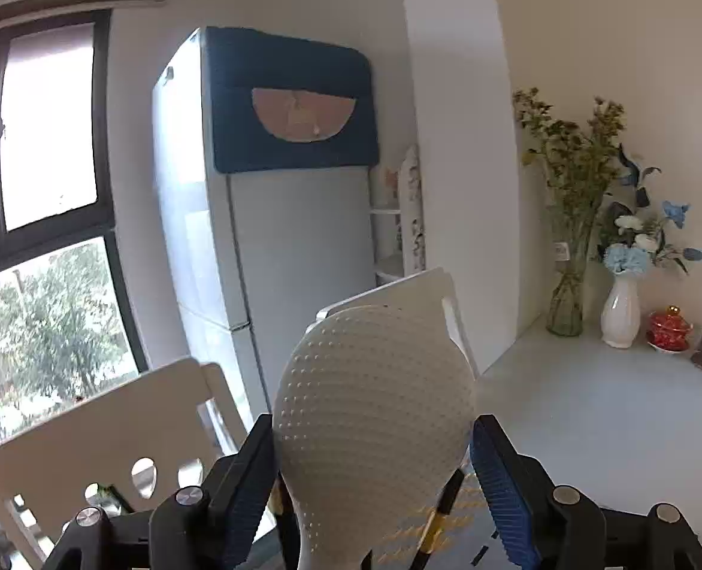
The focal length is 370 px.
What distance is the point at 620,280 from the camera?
0.625 m

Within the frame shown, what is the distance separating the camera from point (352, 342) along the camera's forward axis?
11.3 cm

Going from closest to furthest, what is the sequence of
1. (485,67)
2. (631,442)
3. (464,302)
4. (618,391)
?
(631,442) → (618,391) → (485,67) → (464,302)

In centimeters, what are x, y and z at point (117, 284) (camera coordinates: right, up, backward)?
(-96.6, 3.2, -130.8)

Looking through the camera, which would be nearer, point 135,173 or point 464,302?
point 464,302

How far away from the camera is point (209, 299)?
0.983 meters

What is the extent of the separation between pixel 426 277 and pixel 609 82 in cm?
63.1

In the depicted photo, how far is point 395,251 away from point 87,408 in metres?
1.005

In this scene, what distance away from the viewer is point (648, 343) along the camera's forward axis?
2.107 ft

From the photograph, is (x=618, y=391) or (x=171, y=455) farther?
(x=618, y=391)

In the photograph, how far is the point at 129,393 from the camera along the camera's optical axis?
358 mm

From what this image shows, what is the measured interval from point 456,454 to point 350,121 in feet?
3.532

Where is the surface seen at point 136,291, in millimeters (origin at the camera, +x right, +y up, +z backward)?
(-875, -5, -1326)

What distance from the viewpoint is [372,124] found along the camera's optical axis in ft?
3.580

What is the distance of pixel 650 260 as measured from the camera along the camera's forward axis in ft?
1.842

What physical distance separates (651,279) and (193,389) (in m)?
0.907

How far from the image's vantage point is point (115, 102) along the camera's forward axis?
1.137m

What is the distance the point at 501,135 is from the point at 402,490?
2.448 feet

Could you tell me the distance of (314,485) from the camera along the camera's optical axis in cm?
9.8

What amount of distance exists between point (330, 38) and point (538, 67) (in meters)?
0.786

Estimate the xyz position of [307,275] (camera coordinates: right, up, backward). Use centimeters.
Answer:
(-12.4, 2.7, -105.1)

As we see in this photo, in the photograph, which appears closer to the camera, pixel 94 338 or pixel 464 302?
pixel 464 302

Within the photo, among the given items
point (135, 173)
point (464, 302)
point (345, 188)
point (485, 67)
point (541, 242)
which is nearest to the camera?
point (485, 67)
